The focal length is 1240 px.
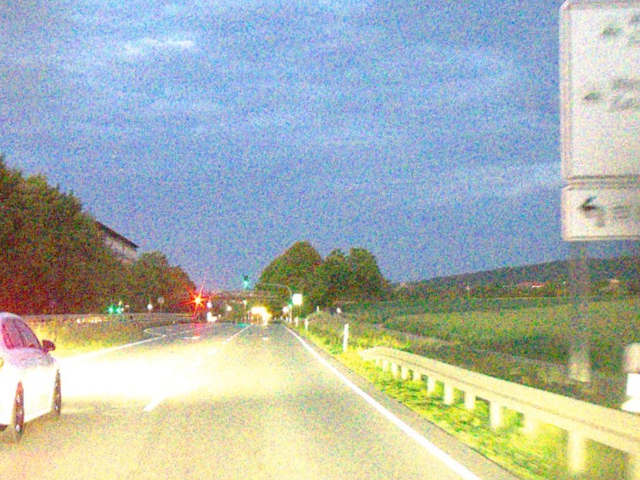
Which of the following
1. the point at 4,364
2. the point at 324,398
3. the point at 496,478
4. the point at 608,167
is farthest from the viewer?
the point at 324,398

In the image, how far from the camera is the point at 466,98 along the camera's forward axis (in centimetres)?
1481

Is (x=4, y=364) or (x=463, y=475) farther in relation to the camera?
(x=4, y=364)

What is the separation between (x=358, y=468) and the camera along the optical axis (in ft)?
38.9

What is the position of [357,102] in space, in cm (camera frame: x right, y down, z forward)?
(45, -156, 1491)

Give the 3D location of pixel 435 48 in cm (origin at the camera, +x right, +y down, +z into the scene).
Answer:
(137, -216, 1483)

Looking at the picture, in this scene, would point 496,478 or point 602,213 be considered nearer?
point 496,478

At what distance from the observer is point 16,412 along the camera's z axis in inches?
526

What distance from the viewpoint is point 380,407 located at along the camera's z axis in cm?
1948

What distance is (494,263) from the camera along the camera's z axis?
1483 centimetres

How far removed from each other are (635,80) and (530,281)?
2514 millimetres

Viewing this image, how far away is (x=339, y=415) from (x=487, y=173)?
15.5ft

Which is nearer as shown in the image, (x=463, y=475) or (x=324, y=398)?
(x=463, y=475)

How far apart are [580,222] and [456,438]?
287cm

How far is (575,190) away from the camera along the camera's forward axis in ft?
47.7

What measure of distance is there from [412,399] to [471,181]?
22.0 ft

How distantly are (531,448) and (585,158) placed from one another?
3278 millimetres

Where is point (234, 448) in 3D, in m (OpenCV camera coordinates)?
(-0.94, 2.19, 13.49)

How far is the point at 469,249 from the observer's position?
1486cm

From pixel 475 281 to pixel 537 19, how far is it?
3018mm

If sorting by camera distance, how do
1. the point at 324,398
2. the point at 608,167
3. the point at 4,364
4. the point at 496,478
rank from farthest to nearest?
the point at 324,398 → the point at 608,167 → the point at 4,364 → the point at 496,478

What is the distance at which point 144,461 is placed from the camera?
12.2 meters

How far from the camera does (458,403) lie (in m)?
18.4
